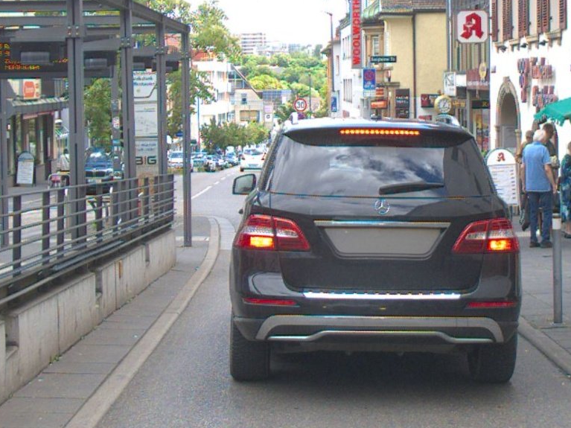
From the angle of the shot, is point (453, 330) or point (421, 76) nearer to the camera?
point (453, 330)

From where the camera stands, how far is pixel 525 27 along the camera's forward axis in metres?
25.6

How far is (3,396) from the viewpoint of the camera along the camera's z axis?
7.15 metres

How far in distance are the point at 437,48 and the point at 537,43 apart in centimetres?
3248

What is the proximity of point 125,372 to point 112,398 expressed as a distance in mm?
818

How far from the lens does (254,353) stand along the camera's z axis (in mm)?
7899

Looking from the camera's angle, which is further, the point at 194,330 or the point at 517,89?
the point at 517,89

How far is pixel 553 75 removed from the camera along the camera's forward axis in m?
22.7

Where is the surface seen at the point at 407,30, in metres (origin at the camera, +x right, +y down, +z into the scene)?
(5.79, -8.30, 56.43)

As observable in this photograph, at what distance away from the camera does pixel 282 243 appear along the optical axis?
7.47 m

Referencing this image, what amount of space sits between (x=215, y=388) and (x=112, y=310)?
3.16 metres

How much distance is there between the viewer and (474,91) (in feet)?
161

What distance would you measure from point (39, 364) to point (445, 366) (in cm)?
272

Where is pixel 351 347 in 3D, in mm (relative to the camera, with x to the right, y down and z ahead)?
(414, 799, 7609)

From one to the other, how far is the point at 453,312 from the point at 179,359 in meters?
2.49

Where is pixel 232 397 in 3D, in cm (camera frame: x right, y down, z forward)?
(-33, 110, 763)

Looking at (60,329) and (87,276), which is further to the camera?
(87,276)

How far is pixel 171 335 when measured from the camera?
33.4ft

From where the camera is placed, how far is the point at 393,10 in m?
56.1

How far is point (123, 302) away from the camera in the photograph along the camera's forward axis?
11536 millimetres

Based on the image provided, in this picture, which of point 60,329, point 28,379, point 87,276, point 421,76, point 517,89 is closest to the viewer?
point 28,379

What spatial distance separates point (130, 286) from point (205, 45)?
12.4 metres

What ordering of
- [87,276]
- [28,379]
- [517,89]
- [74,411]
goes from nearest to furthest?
[74,411], [28,379], [87,276], [517,89]
